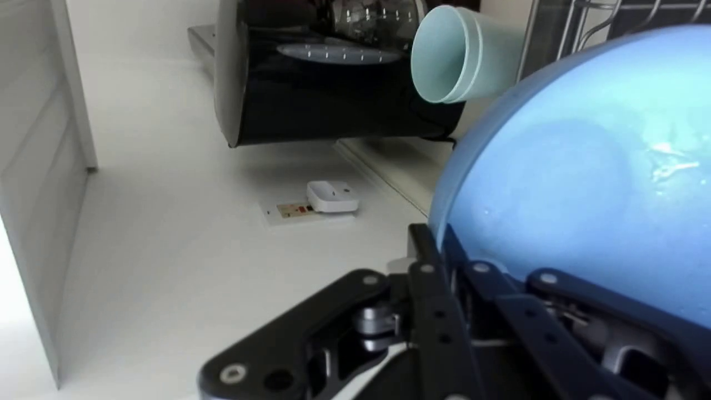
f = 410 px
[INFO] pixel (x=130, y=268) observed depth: 0.399 m
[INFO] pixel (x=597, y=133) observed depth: 0.166 m
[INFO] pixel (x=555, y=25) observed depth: 0.344 m
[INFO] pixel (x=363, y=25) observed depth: 0.510 m
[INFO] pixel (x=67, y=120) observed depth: 0.452 m
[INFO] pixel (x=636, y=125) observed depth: 0.163 m
